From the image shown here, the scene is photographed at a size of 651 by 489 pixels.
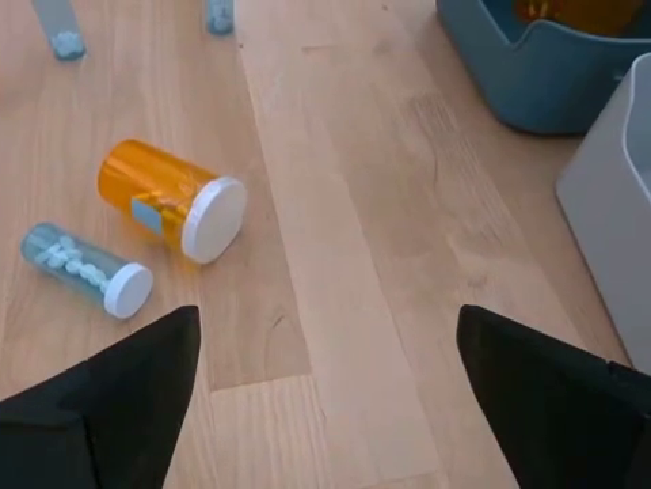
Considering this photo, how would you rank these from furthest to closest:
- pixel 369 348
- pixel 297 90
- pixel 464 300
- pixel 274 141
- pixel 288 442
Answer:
pixel 297 90 > pixel 274 141 > pixel 464 300 > pixel 369 348 > pixel 288 442

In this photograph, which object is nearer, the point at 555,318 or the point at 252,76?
the point at 555,318

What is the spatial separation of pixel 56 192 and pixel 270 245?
128 millimetres

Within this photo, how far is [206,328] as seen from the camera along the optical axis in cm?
21.0

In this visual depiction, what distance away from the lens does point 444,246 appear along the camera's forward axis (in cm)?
25.6

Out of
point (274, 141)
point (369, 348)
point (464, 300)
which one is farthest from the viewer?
point (274, 141)

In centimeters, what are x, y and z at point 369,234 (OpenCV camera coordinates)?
(2.4, -0.6, 25.4)

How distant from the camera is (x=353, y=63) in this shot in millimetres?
338

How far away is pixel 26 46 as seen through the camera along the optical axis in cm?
30.4

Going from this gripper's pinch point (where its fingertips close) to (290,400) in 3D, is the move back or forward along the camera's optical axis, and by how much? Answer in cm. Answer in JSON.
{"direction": "forward", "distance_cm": 8.8}

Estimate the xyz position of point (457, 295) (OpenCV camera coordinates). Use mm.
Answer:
(69, 27, 240)

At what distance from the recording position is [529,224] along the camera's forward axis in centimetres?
27.3

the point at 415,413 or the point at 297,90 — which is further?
the point at 297,90

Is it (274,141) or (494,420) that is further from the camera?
(274,141)

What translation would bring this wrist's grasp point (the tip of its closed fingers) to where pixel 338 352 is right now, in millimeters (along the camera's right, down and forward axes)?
(5, 33, 103)

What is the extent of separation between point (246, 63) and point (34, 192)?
173 mm

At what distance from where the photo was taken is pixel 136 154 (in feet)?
0.701

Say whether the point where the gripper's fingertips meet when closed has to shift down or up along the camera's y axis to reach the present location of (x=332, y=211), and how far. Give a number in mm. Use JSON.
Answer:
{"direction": "up", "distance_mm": 39}

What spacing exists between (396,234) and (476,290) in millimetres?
52

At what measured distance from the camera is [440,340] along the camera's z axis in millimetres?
224

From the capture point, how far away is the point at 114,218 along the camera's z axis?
0.235m

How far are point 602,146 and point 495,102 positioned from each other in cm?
8.6

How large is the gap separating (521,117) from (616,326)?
14.1 cm

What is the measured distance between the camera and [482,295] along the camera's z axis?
0.242 metres

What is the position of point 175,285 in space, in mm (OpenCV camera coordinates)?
(-77, 21, 219)

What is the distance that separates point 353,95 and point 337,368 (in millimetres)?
198

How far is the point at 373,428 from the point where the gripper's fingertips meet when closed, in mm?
108
